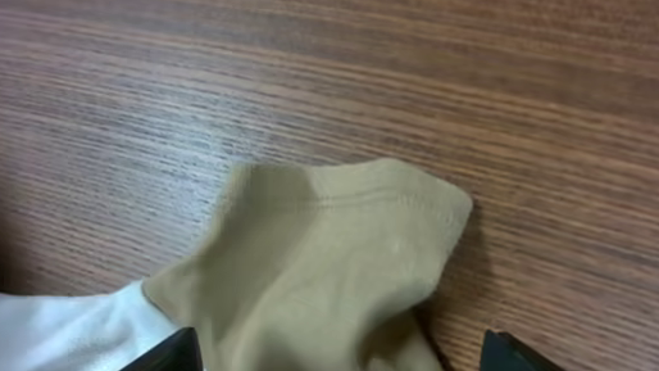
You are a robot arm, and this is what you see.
Question: How far into the scene is the surface at (386, 116), counting from the camera? Report lengths in cm. No need to be exact.
Answer: About 13 cm

Question: How far into the scene is the surface at (473, 317), counting from the camera? Report lengths in cm. No need to be exact.
Answer: About 11 cm

Question: How far into the scene is the surface at (109, 325), counting from the camera? Report lengths in cm. No need to be exact.
Answer: About 14 cm

